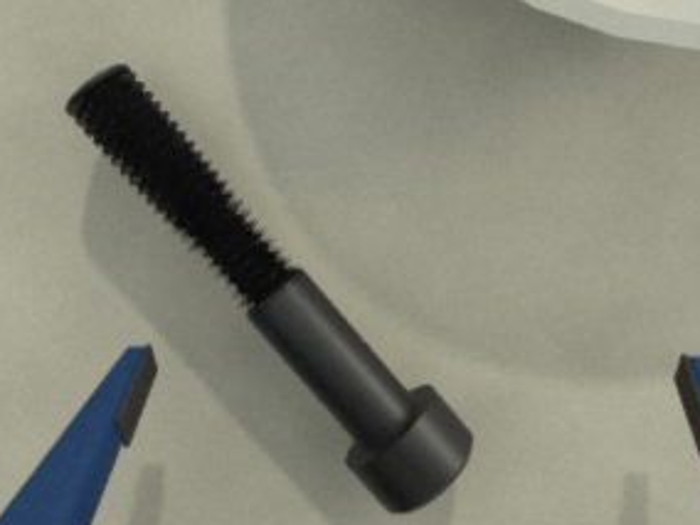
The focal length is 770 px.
distance from camera to point x=242, y=65, in centimetres? Digits only. Answer: 12.4
Determine the distance from point x=235, y=341 to the bolt at x=287, y=301. In centimetres, please. Digits only. Answer: 2.2
Distance, point x=560, y=107 to point x=242, y=65, in centimetres? Digits only. Answer: 5.2
Work out how far point x=48, y=20 is from point x=528, y=52. In centimetres, please. Digits only. Answer: 7.7
Looking at this photo, what's the depth of the bolt at x=287, y=301, in centimetres? Digits only. Answer: 11.7
Any idea how far point x=38, y=62 is from point x=262, y=267, in centimetres? Digits only. Answer: 5.1
Estimate depth: point x=38, y=62. In centimetres, please. Digits only. Answer: 12.8
